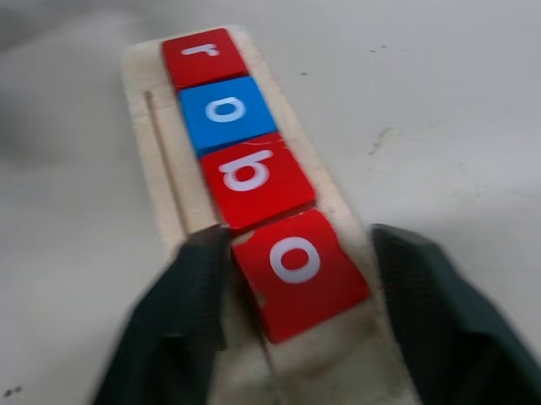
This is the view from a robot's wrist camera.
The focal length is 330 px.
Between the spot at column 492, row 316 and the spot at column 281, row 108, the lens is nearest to the spot at column 492, row 316.
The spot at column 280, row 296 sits 9.1 cm from the camera.
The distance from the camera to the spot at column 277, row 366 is 9.1 cm.
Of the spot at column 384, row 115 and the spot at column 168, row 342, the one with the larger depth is the spot at column 384, row 115.
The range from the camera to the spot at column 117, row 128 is 13.7 cm.
